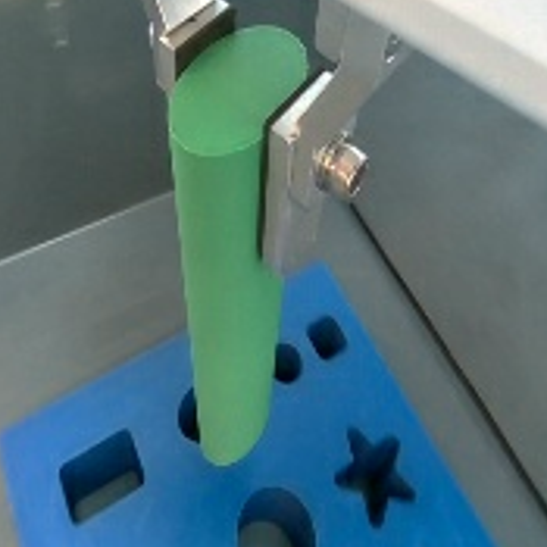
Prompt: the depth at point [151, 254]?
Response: 39.7 cm

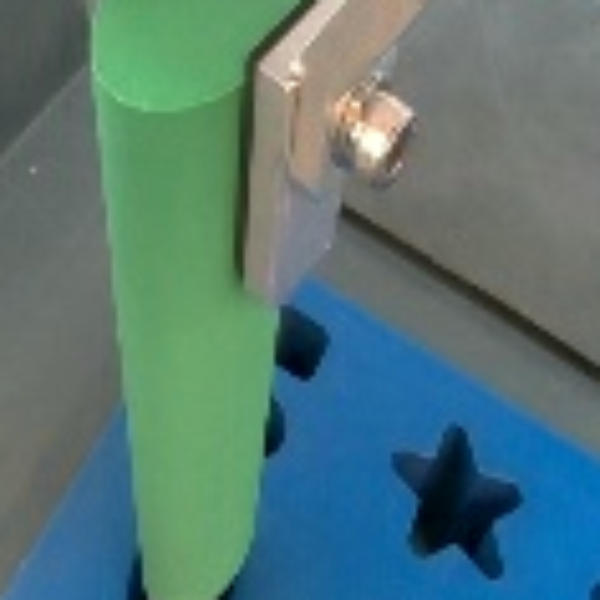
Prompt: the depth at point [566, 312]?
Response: 39.0 cm

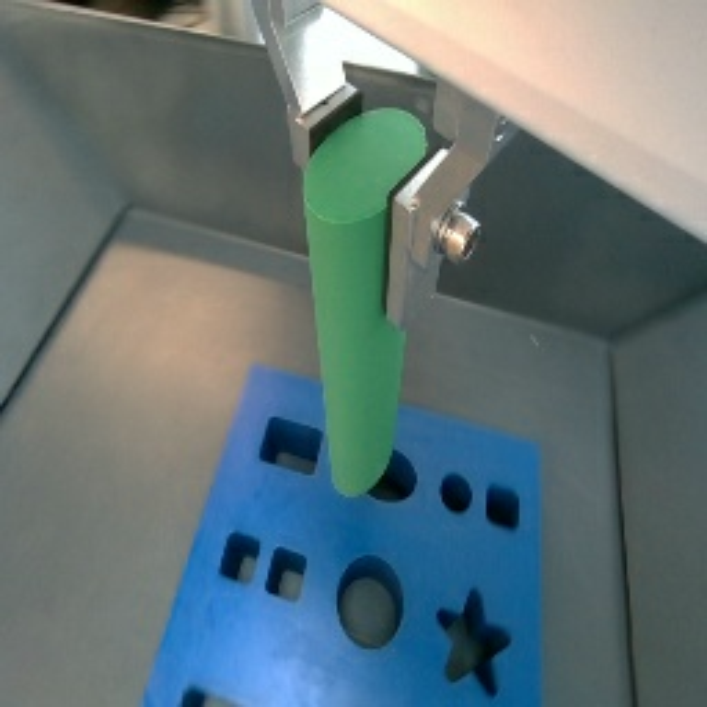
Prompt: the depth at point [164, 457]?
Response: 36.8 cm

